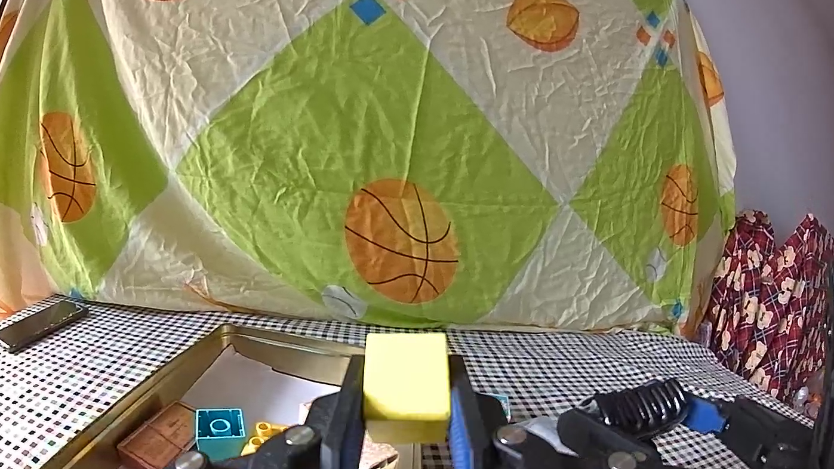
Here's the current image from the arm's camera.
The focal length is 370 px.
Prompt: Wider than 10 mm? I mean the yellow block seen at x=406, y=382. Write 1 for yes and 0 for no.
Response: 1

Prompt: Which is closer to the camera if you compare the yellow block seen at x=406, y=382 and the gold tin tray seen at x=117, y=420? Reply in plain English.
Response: Between the yellow block seen at x=406, y=382 and the gold tin tray seen at x=117, y=420, the one closer to the camera is the yellow block.

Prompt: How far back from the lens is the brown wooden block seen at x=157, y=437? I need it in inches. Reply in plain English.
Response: The brown wooden block seen at x=157, y=437 appears at a camera distance of 7.3 in.

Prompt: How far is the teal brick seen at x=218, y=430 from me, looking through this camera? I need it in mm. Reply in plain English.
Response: The distance from the camera to the teal brick seen at x=218, y=430 is 187 mm.

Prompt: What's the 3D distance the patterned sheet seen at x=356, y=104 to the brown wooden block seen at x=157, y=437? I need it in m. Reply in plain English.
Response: The patterned sheet seen at x=356, y=104 and the brown wooden block seen at x=157, y=437 sit about 0.406 m from each other.

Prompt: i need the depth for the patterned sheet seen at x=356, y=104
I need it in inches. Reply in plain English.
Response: Seen from the camera, the patterned sheet seen at x=356, y=104 lies at a depth of 16.3 in.

